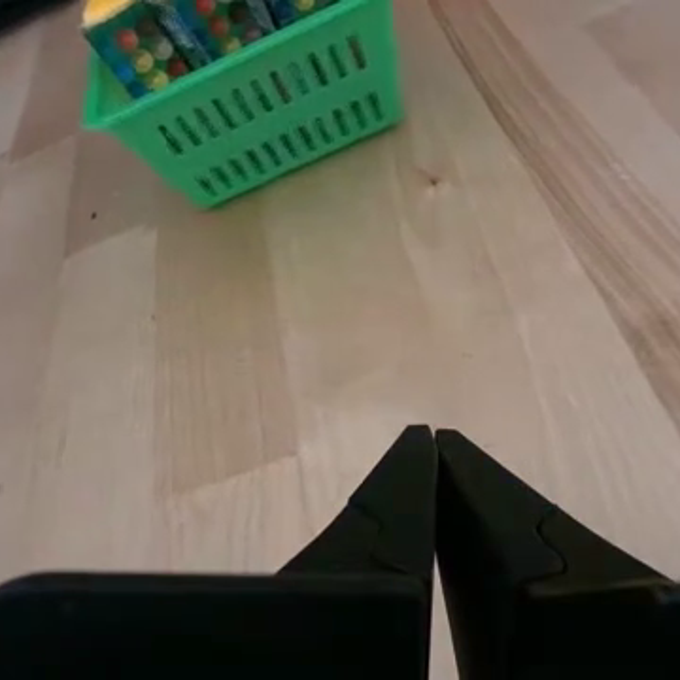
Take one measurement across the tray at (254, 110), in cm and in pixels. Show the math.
Physical span ≈ 10.0 cm
Edge pixels: (116, 137), (396, 78)
Span in pixels = √((396 - 116)² + (137 - 78)²) = 286 px
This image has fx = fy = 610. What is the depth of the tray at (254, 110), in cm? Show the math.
Distance = focal length × physical span / span in pixels = 610 × 10.0 / 286 = 21.3 cm
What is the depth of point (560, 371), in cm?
16.1
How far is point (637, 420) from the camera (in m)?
0.147
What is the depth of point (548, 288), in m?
0.176
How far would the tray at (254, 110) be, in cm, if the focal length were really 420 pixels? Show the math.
Distance = focal length × physical span / span in pixels = 420 × 10.0 / 286 = 14.7 cm
